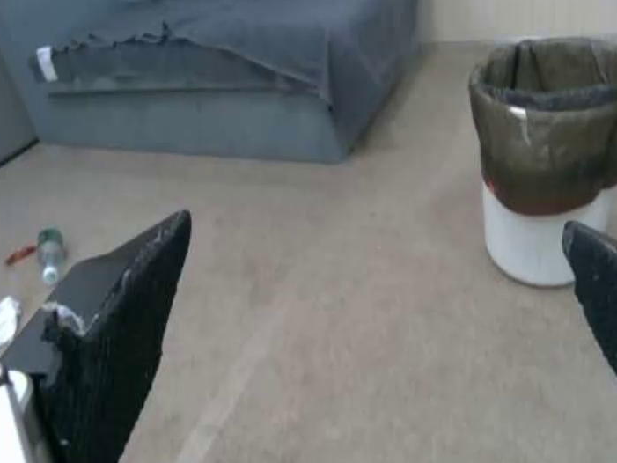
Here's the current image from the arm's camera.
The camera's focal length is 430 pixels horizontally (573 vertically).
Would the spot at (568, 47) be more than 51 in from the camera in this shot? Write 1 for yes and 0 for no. 0
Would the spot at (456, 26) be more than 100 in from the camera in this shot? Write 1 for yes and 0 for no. 0
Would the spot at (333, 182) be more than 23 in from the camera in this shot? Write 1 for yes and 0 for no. 1
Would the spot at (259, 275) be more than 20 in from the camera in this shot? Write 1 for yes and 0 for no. 1
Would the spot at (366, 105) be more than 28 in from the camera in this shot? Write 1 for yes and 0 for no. 1
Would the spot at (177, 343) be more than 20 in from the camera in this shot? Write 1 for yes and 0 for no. 1
